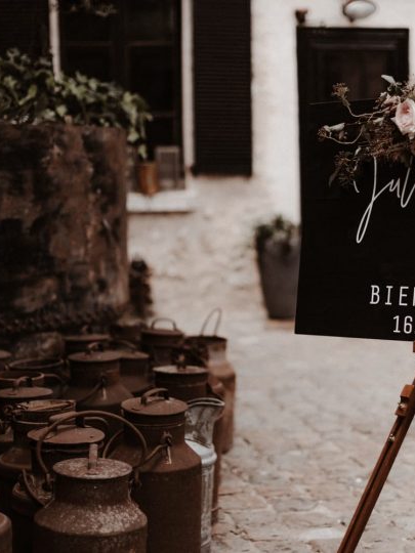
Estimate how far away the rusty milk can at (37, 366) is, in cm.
404.7
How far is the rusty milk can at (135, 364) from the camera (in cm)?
403.9
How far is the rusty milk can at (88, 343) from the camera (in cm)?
426.6
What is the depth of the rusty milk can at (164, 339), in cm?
450.0
